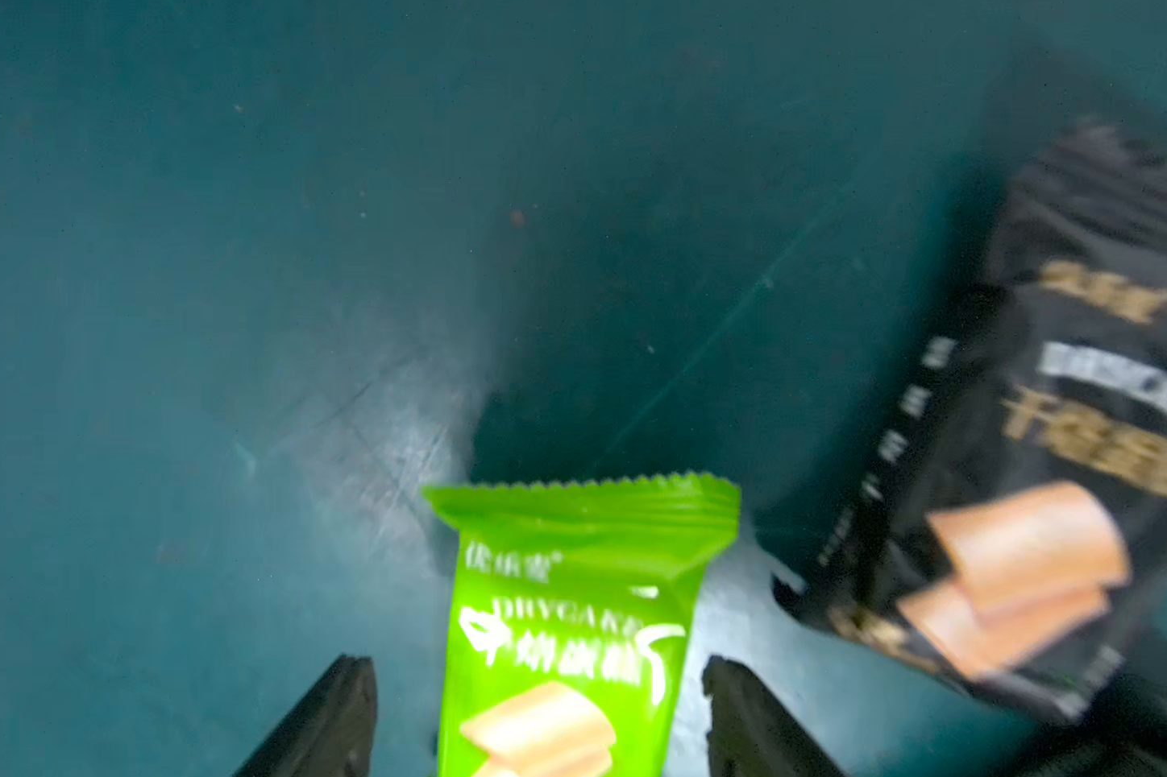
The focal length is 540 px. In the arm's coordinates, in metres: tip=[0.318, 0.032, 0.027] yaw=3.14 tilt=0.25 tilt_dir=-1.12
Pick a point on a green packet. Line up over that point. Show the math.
Green packet: pixel (577, 555)
Spot straight below the gripper: (545, 684)
Error right in the picture: about 0.006 m
Error up in the picture: about 0.025 m
Picture right, in the arm's axes = (cos(yaw), sin(yaw)) = (cos(3.14), sin(3.14)) = (-1.000, 0.002)
Picture up, in the arm's axes = (-sin(yaw), cos(yaw)) = (-0.002, -1.000)
Move = error right * picture right + error up * picture up = 0.006 * (-1.000, 0.002) + 0.025 * (-0.002, -1.000) = (-0.006, -0.025) m
New position = tip + move = (0.318, 0.032) + (-0.006, -0.025) = (0.312, 0.007) m
Length of the move = sqrt((-0.006)^2 + (-0.025)^2) = 0.026 m
Lined up before moving (within 0.02 m)? 0.026 >= 0.02, so no
